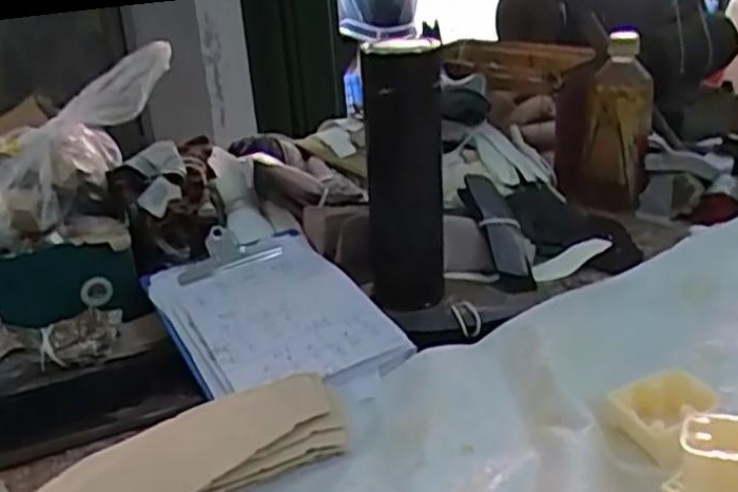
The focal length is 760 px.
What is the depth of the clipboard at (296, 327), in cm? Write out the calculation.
Endpoints: (169, 333), (404, 333)
Physical size ≈ 18.4 cm
Size in pixels = 404 − 169 = 235 px
Distance = focal length × physical size ÷ size in pixels = 760 × 18.4 ÷ 235 = 59.5 cm
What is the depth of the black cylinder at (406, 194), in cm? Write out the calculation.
Endpoints: (401, 51), (413, 311)
Physical size ≈ 22.3 cm
Size in pixels = √((413 − 401)² + (311 − 51)²) = 260 px
Distance = focal length × physical size ÷ size in pixels = 760 × 22.3 ÷ 260 = 65.2 cm
